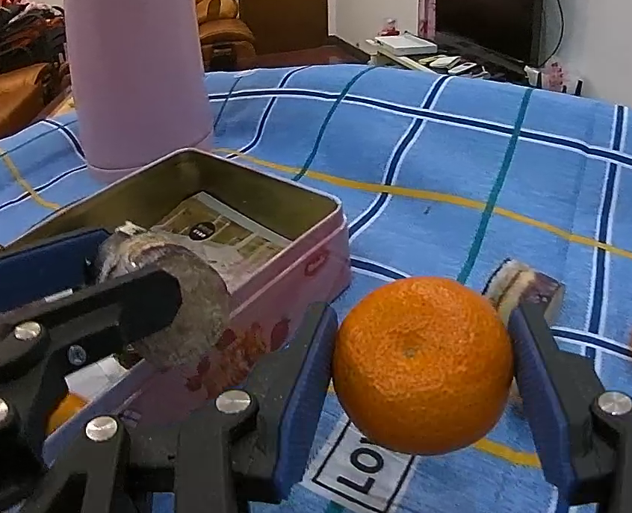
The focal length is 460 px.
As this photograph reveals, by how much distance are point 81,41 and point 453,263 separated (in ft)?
1.139

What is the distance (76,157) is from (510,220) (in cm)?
42.4

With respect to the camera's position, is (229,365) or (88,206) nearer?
(229,365)

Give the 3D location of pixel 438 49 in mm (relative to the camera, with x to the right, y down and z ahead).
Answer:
(573, -1006, 2013)

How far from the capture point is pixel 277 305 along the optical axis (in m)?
0.210

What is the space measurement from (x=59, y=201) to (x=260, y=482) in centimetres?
37.3

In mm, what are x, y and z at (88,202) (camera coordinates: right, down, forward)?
(-147, -29, 266)

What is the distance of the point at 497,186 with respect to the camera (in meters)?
0.292

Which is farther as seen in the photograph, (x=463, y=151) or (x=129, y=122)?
(x=129, y=122)

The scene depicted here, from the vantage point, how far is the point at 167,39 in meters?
0.345

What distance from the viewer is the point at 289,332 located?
223 millimetres

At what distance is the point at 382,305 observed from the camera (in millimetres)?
112

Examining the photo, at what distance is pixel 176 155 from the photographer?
30.7 cm

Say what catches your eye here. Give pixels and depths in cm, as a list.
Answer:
- large orange (424, 365): 9.9 cm

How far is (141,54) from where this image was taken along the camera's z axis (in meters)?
0.336

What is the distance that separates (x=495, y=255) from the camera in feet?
0.837

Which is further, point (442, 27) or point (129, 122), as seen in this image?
point (442, 27)

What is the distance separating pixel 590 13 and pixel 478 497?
168.5cm
